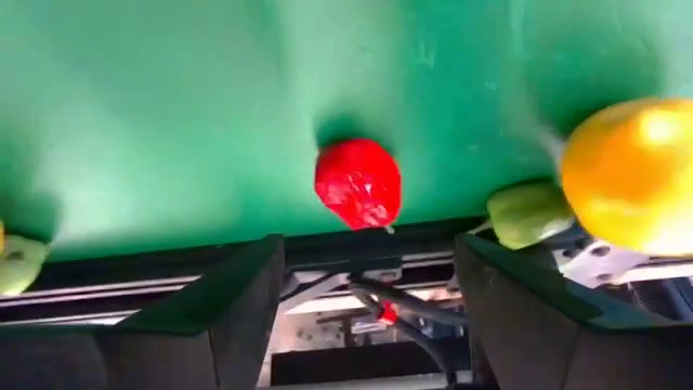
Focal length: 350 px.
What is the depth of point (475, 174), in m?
0.166
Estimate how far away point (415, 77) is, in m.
0.118
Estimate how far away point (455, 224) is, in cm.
19.7
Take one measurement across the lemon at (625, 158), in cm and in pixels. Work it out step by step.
Real size ~ 5.0 cm
Opposite edges: (625, 102), (625, 248)
Apparent size = 248 - 102 = 146 px
